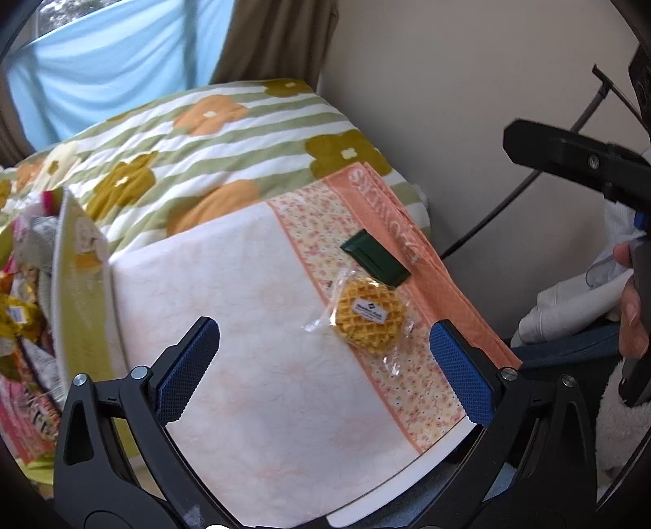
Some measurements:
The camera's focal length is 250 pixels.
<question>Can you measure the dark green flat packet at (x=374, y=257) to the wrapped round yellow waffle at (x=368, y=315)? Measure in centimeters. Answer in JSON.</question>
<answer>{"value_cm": 9.5}</answer>
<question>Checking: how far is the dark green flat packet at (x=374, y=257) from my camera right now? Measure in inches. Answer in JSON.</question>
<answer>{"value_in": 13.4}</answer>
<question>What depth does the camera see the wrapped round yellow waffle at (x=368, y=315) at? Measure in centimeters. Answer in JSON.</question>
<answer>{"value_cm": 27.2}</answer>
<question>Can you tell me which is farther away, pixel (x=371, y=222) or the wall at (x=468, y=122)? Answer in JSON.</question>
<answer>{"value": "wall at (x=468, y=122)"}</answer>
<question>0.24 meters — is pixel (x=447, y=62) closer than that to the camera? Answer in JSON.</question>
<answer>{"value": false}</answer>
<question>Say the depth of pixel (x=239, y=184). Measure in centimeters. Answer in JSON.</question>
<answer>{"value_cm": 60.9}</answer>
